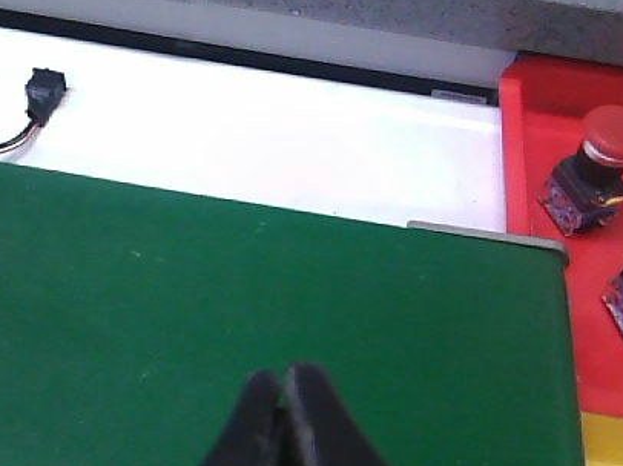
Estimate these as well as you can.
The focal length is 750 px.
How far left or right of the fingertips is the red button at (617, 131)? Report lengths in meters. Estimate: 0.18 m right.
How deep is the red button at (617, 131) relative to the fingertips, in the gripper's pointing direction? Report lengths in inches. Estimated 12 in.
